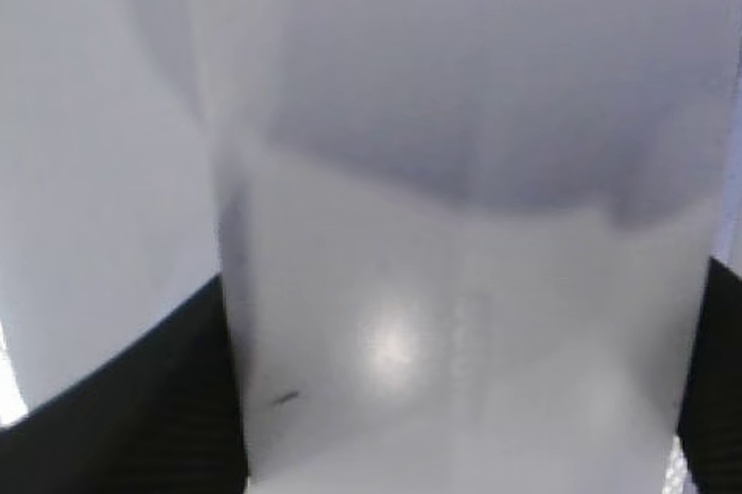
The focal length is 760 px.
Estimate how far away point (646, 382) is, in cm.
10.7
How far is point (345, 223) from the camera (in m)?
0.092
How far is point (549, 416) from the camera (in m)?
0.107
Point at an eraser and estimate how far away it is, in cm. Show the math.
Position in the image: (473, 111)
Edge pixels: (215, 172), (722, 172)
Size in the image = 722 - 215 = 507 px
Actual size ≈ 6.1 cm
Distance = focal length * actual size / size in the image = 760 * 6.1 / 507 = 9.1 cm
